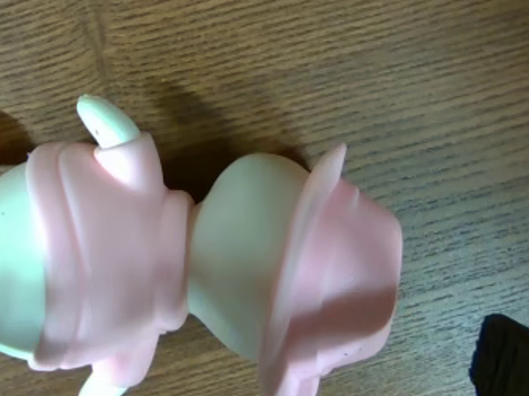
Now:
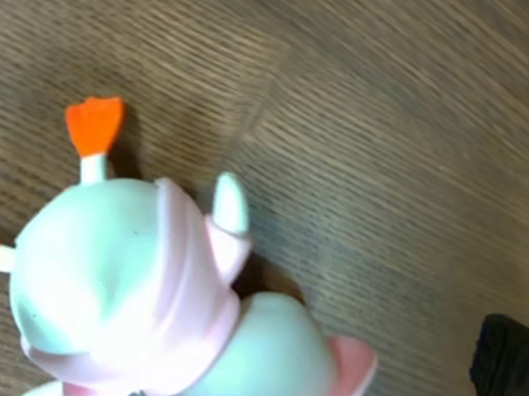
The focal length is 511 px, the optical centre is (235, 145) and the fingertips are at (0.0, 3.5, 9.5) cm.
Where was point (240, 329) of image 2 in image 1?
[198, 220]
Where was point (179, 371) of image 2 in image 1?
[161, 294]
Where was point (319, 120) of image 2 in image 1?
out of view
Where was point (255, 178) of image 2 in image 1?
[146, 78]
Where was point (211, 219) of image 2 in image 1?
[98, 147]
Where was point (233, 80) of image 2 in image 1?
[52, 15]
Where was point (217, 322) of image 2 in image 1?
[163, 231]
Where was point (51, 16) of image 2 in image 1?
out of view
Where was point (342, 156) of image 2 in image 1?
out of view
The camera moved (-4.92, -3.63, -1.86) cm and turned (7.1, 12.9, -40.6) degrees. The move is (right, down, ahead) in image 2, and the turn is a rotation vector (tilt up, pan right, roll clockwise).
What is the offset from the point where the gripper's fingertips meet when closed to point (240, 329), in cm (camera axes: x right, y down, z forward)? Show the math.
Same point in image 1: (198, 220)
Lens distortion: small
Without the rotation = (198, 220) rotated by (-7.1, -12.9, 40.6) degrees = (19, 200)
Disparity in x = 19 - 240 = -221 px
Pixels from centre = 19 - 235 = -216 px
Depth = (focal length × move right - pixels from centre × move ahead) / disparity = (511 × (-4.92) - (-216) × (-1.86)) / (-221) = (-2514.12 - 401.76) / (-221) = -2915.88 / (-221) = 13.2 cm
Right of the camera = (x - centre x) × depth / focal length = (240 - 235) × 13.2 / 511 = 0.1 cm
Down from the camera = (y - centre y) × depth / focal length = (329 - 145) × 13.2 / 511 = 4.8 cm
From the fingertips = (right, down, depth) - fingertips = (0.1, 4.8, 13.2) - (0.0, 3.5, 9.5) = (0.1, 1.3, 3.7) cm
Between the fingers? no
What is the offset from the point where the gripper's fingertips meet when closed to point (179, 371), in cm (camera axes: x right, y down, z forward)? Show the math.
Same point in image 1: (161, 294)
Lens distortion: small
Without the rotation = (161, 294) rotated by (-7.1, -12.9, 40.6) degrees = (-73, 237)
Disparity in x = -73 - 179 = -252 px
Pixels from centre = -73 - 235 = -308 px
Depth = (focal length × move right - pixels from centre × move ahead) / disparity = (511 × (-4.92) - (-308) × (-1.86)) / (-252) = (-2514.12 - 572.88) / (-252) = -3087 / (-252) = 12.2 cm
Right of the camera = (x - centre x) × depth / focal length = (179 - 235) × 12.2 / 511 = -1.3 cm
Down from the camera = (y - centre y) × depth / focal length = (371 - 145) × 12.2 / 511 = 5.4 cm
From the fingertips = (right, down, depth) - fingertips = (-1.3, 5.4, 12.2) - (0.0, 3.5, 9.5) = (-1.3, 1.9, 2.7) cm
Between the fingers? no
